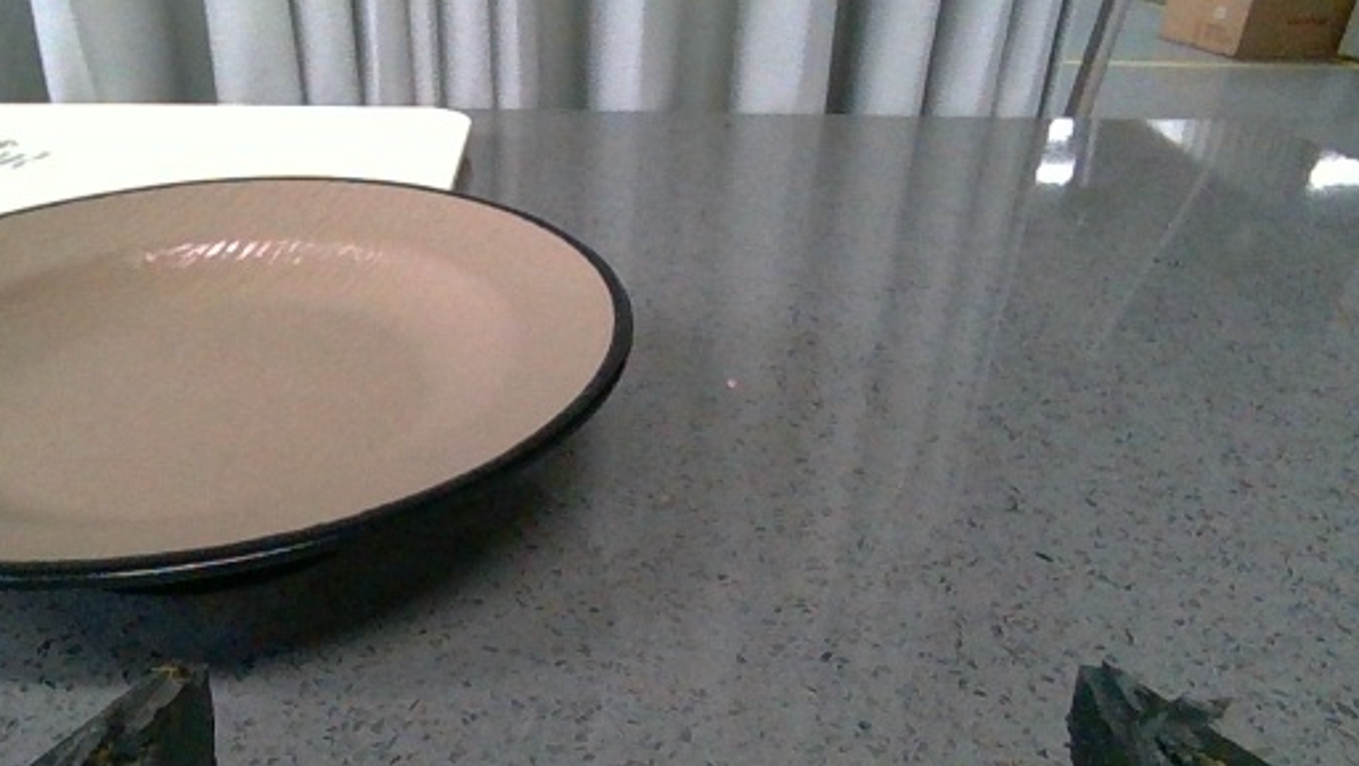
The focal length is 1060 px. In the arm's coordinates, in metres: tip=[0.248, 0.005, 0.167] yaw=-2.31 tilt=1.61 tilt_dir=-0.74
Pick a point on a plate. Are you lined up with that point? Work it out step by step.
Plate: at (210, 377)
Where the gripper would land if it went straight down: below the image
Error right in the image: about -0.104 m
Error up in the image: about 0.200 m
Image right, in the arm's axes = (cos(yaw), sin(yaw)) = (cos(-2.31), sin(-2.31)) = (-0.674, -0.739)
Image up, in the arm's axes = (-sin(yaw), cos(yaw)) = (0.739, -0.674)
Move = error right * image right + error up * image up = -0.104 * (-0.674, -0.739) + 0.200 * (0.739, -0.674) = (0.218, -0.058) m
Goal = tip + move = (0.248, 0.005) + (0.218, -0.058) = (0.466, -0.053) m
Length of the move = sqrt(0.218^2 + (-0.058)^2) = 0.226 m
Lined up (within 0.02 m)? 0.226 >= 0.02, so no
